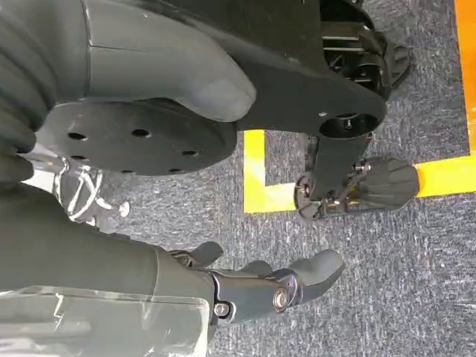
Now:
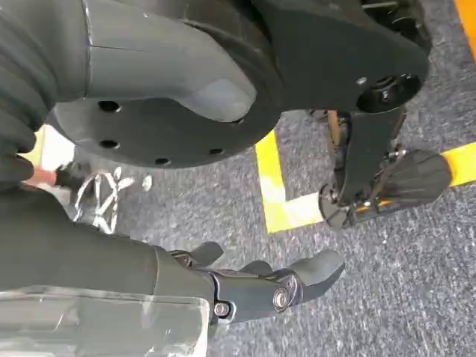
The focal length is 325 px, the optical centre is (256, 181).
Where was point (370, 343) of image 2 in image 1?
[320, 327]
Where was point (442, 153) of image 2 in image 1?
[415, 165]
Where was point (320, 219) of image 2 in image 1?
[293, 208]
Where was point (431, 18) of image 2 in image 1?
[431, 29]
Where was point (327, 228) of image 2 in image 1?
[298, 217]
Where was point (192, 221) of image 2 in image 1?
[175, 190]
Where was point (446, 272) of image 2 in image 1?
[397, 275]
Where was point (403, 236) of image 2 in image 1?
[365, 236]
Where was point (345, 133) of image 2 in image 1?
[314, 145]
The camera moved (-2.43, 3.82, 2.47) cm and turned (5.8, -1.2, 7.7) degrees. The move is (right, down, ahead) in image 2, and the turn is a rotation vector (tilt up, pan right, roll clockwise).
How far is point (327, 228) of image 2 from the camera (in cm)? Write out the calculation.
Match in image 1: (298, 217)
Lens distortion: small
Without the rotation = (298, 217) rotated by (-5.8, 1.2, -7.7) degrees = (312, 244)
Parallax in y = 244 - 228 = 16 px
Pixels from centre = 244 - 181 = 63 px
Depth = (focal length * move down - pixels from centre * move ahead) / parallax = (325 * 3.82 - 63 * 2.47) / 16 = (1241.5 - 155.61) / 16 = 1085.89 / 16 = 67.9 cm
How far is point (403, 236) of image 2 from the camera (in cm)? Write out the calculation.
Match in image 1: (365, 236)
Lens distortion: small
Without the rotation = (365, 236) rotated by (-5.8, 1.2, -7.7) degrees = (384, 255)
Parallax in x = 384 - 403 = -19 px
Pixels from centre = 384 - 256 = 128 px
Depth = (focal length * move right - pixels from centre * move ahead) / parallax = (325 * (-2.43) - 128 * 2.47) / (-19) = (-789.75 - 316.16) / (-19) = -1105.91 / (-19) = 58.2 cm
